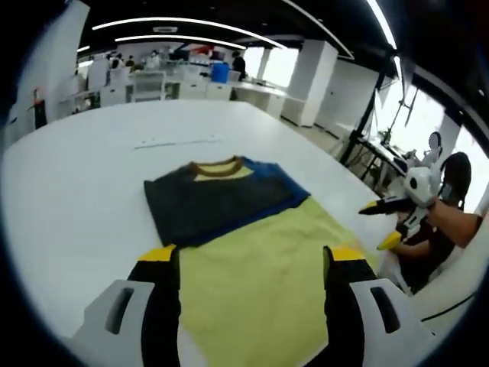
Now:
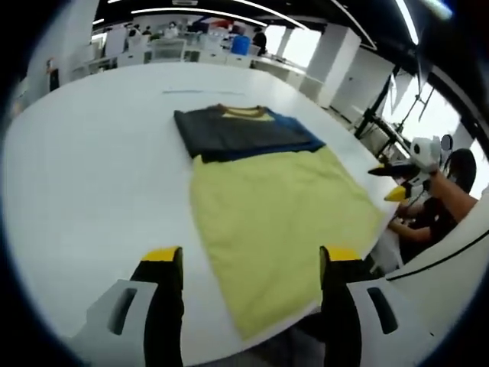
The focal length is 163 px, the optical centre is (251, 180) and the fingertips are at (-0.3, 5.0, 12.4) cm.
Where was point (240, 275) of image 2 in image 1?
[224, 354]
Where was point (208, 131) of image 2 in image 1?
[179, 207]
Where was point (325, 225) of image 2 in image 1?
[312, 296]
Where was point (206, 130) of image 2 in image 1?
[177, 207]
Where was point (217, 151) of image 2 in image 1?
[189, 236]
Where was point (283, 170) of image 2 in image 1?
[264, 242]
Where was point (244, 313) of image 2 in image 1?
out of view
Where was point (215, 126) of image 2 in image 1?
[187, 198]
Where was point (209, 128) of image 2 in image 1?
[180, 203]
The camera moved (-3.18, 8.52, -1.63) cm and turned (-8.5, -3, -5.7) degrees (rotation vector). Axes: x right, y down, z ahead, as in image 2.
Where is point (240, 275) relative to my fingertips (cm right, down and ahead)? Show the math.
Same point in image 1: (224, 354)
Lens distortion: too large to triangulate
Depth ≈ 14.8 cm
Right of the camera ≈ -1.1 cm
Down from the camera ≈ 9.9 cm
From the fingertips = (right, down, depth) - fingertips = (-1.1, 9.9, 14.8) - (-0.3, 5.0, 12.4) = (-0.8, 4.9, 2.4) cm
Between the fingers? no
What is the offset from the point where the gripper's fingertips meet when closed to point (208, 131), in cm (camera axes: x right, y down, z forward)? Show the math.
Same point in image 1: (179, 207)
Lens distortion: too large to triangulate
Depth ≈ 28.1 cm
Right of the camera ≈ -7.8 cm
Down from the camera ≈ -9.0 cm
From the fingertips = (right, down, depth) - fingertips = (-7.8, -9.0, 28.1) - (-0.3, 5.0, 12.4) = (-7.5, -14.0, 15.7) cm
Between the fingers? no
